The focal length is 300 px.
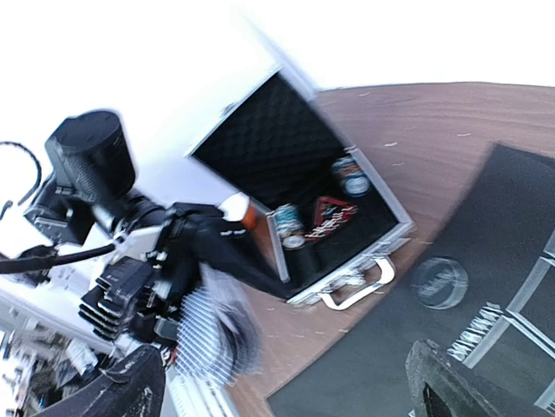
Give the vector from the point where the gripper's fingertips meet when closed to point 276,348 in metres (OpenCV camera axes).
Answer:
(-0.009, 0.168, 0.334)

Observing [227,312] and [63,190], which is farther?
[63,190]

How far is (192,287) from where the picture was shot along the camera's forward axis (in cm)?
21.1

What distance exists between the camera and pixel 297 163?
1.724ft

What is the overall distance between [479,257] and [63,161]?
0.42 metres

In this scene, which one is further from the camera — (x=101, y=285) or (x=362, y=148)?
(x=362, y=148)

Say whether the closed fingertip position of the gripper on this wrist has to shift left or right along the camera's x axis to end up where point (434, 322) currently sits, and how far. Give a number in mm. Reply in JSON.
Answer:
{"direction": "right", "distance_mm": 174}

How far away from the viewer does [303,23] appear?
0.62 metres

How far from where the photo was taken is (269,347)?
43.5 cm

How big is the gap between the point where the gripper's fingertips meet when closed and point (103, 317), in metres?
0.09

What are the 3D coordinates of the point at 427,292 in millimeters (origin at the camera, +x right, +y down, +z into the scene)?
(176, 103, 315)

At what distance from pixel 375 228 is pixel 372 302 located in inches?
4.26

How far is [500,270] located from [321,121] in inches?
13.88

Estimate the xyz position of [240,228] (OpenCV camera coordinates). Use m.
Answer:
(-0.032, 0.017, 0.228)

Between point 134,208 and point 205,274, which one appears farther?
point 134,208

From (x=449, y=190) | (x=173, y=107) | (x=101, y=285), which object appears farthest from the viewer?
(x=173, y=107)

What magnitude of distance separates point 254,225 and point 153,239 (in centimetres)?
45.5

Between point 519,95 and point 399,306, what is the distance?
38.9 centimetres

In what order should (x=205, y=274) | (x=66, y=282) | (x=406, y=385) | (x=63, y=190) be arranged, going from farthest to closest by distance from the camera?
(x=66, y=282) → (x=406, y=385) → (x=63, y=190) → (x=205, y=274)

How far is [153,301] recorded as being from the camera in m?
0.21

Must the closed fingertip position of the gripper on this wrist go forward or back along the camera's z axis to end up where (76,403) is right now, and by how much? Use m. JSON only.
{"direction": "back", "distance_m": 0.041}

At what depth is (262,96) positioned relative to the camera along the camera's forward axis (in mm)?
424

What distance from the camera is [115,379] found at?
0.07 metres

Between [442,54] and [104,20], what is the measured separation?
29.75 inches

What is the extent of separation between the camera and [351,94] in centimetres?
68.7

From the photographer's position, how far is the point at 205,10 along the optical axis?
65.0 cm

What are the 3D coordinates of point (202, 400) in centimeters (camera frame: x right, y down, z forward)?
(-14.6, 36.1, 45.3)
